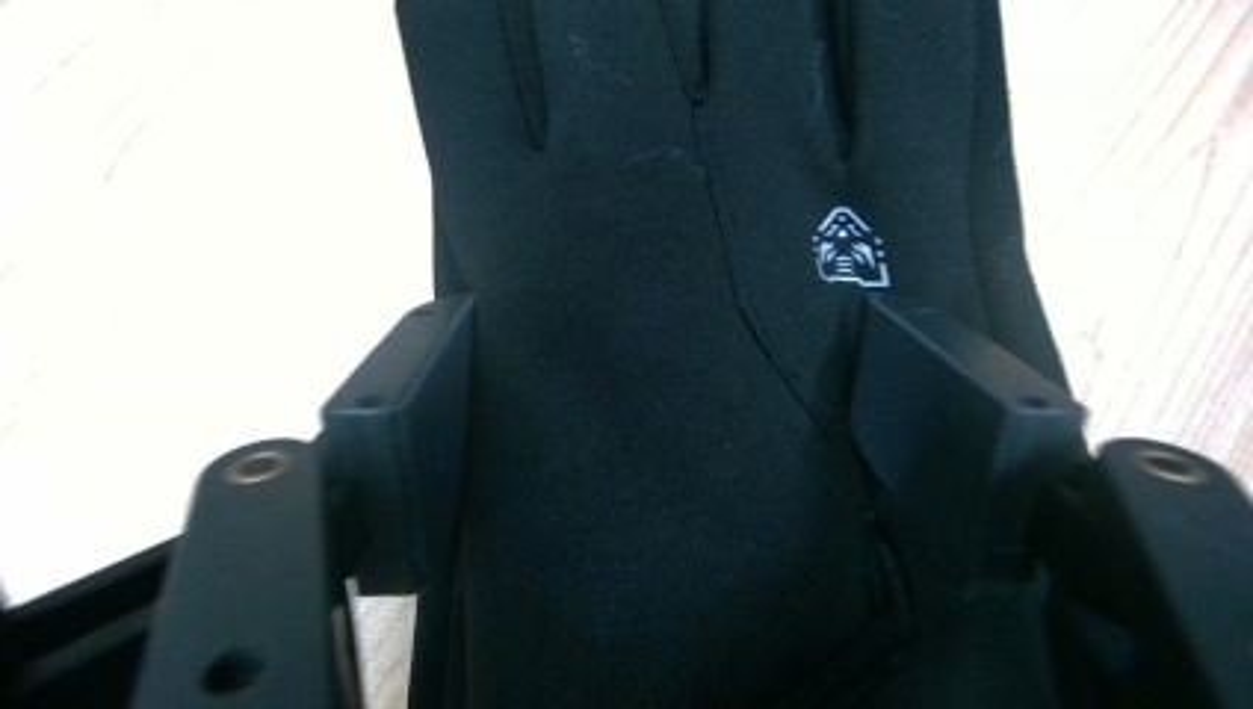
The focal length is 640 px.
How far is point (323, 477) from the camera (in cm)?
6.6
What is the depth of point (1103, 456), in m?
0.07
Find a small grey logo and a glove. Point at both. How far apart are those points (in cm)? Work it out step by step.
Small grey logo: pixel (849, 255), depth ≈ 10.6 cm
Glove: pixel (719, 163), depth ≈ 10.8 cm
Gap across the image ≈ 2.6 cm
Depth gap = 10.8 - 10.6 = 0.2 cm
Total distance = sqrt(gap across the image^2 + depth gap^2) = sqrt(2.6^2 + 0.2^2) = 2.6 cm
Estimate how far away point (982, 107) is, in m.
0.12
